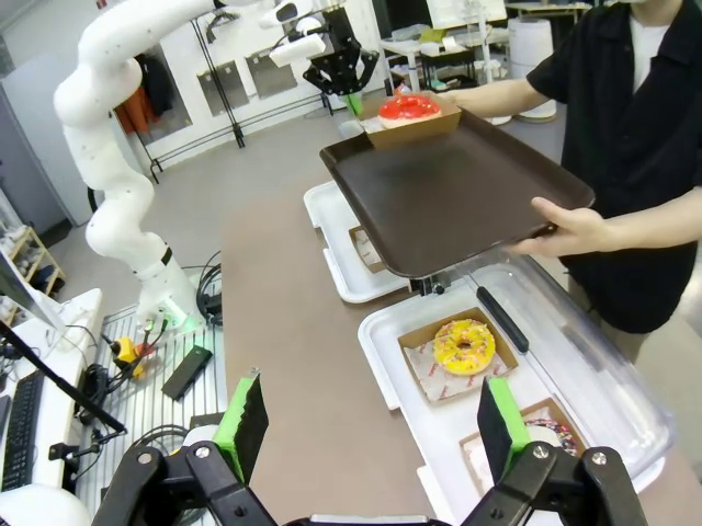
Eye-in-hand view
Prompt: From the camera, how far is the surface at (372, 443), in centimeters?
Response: about 53 centimeters

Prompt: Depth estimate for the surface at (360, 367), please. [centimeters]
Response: about 63 centimeters

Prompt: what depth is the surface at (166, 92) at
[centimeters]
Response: about 359 centimeters

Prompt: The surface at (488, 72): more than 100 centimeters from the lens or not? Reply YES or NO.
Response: YES

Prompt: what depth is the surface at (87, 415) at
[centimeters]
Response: about 82 centimeters

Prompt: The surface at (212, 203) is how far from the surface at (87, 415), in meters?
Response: about 2.52 meters

